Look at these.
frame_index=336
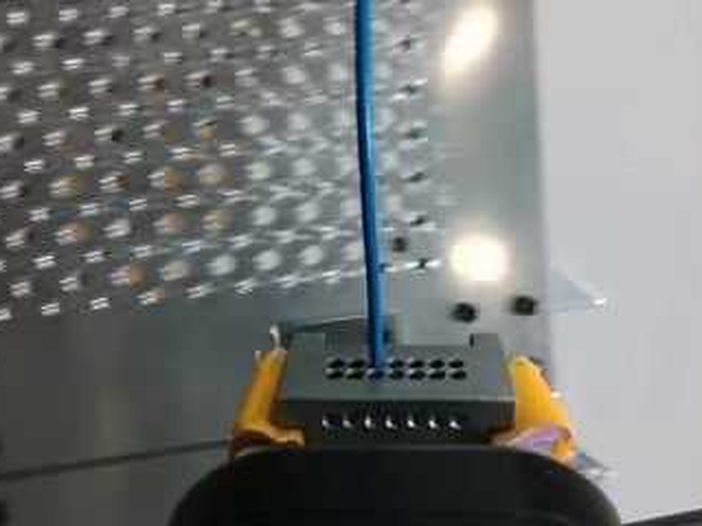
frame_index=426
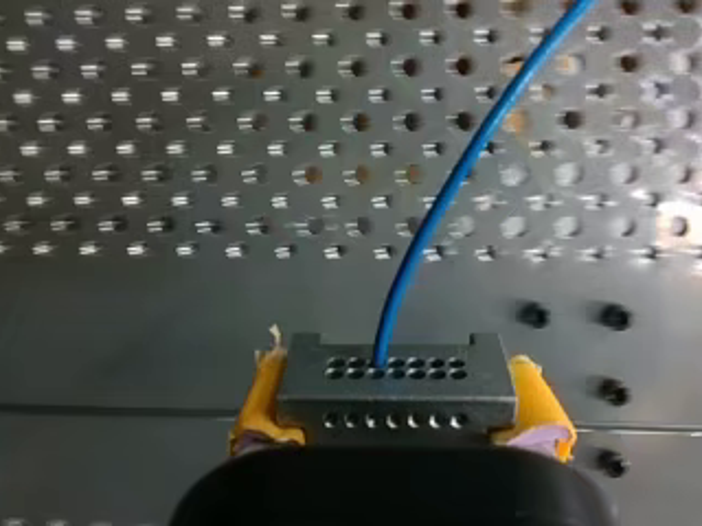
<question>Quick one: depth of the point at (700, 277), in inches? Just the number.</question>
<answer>9.6</answer>
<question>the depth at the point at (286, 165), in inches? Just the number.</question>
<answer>10.2</answer>
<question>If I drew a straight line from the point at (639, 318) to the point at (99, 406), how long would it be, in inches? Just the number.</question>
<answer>8.8</answer>
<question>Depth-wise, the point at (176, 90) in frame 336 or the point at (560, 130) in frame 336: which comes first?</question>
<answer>point at (176, 90) in frame 336</answer>
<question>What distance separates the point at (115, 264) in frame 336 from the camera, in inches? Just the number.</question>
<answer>11.5</answer>
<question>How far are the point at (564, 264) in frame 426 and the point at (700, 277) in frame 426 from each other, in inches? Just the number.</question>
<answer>2.0</answer>
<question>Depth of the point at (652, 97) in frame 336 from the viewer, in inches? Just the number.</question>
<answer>13.5</answer>
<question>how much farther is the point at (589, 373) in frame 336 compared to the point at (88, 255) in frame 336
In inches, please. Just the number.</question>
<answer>2.5</answer>
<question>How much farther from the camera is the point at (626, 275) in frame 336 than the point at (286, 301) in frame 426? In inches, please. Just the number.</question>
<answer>3.3</answer>
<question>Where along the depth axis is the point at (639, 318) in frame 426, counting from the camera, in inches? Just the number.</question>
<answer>9.8</answer>
